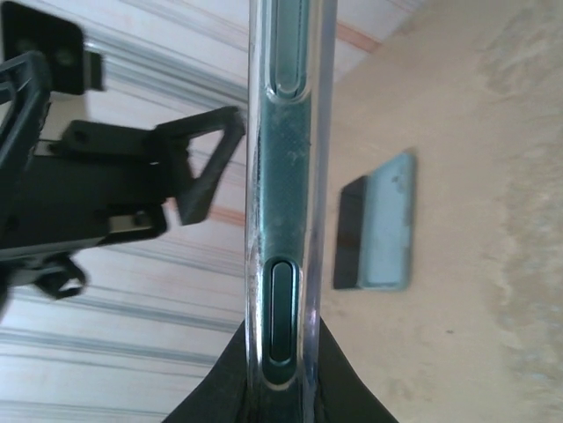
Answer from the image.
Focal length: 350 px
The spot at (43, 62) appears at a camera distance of 0.114 m.
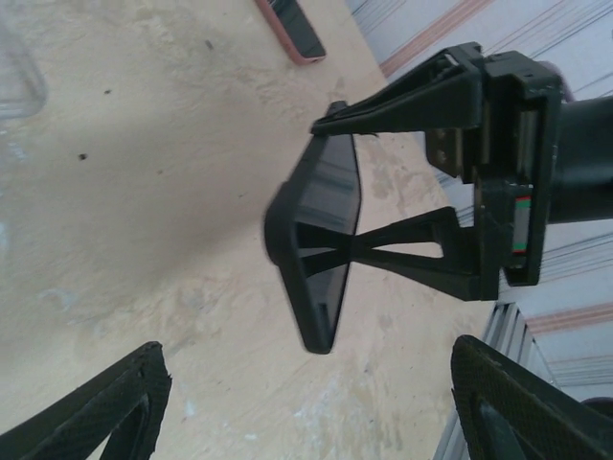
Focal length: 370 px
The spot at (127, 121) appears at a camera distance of 0.240 m.
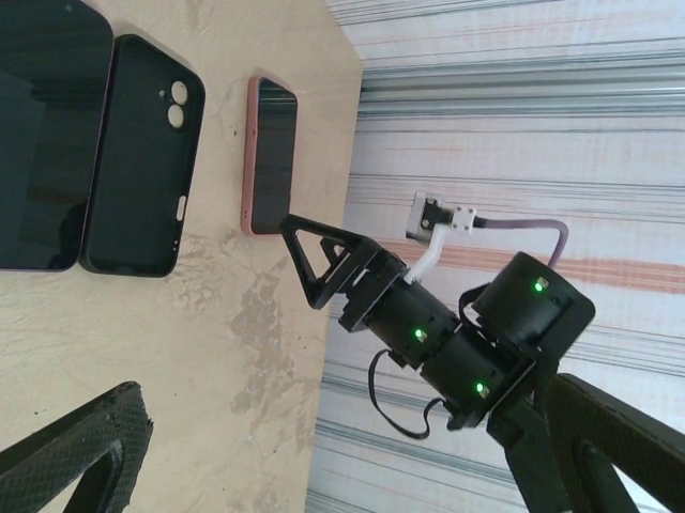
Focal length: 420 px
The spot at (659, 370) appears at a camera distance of 0.524 m.
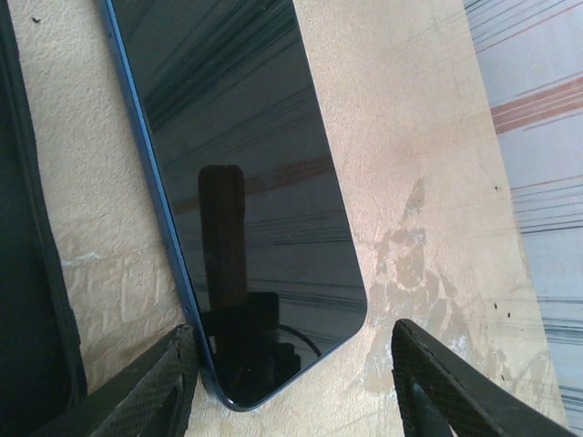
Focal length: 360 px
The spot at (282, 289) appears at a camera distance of 0.118 m.
